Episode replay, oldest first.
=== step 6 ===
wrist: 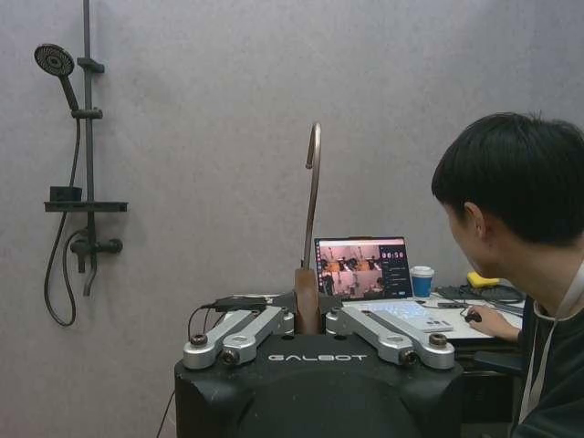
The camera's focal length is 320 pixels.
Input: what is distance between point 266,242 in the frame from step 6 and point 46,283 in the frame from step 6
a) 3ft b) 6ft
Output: a
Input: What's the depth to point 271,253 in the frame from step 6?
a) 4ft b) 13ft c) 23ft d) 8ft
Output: a
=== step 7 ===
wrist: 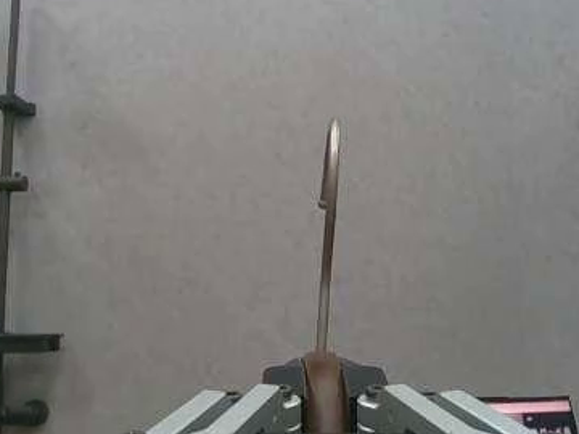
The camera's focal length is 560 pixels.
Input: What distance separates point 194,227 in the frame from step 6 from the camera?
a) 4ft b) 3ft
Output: a
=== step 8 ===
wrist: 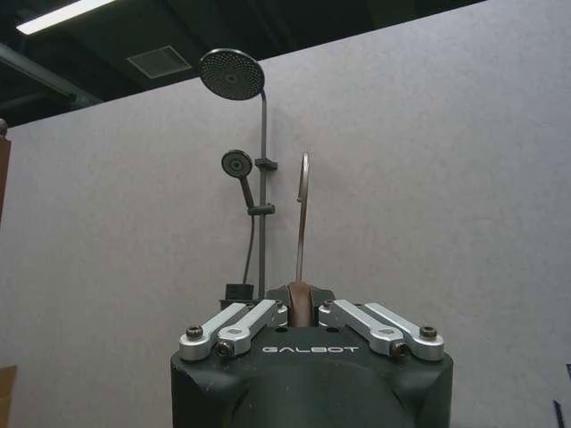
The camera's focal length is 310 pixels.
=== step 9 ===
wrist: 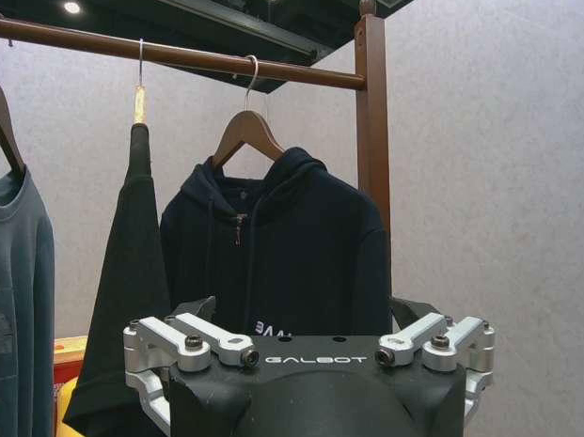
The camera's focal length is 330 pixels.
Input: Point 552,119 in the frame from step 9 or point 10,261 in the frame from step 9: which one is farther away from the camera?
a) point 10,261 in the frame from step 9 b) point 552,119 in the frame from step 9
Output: b
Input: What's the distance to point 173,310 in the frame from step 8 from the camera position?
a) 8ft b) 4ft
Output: b
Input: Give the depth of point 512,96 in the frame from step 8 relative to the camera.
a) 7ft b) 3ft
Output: b
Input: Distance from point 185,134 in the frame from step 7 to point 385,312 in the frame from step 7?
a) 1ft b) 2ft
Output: b
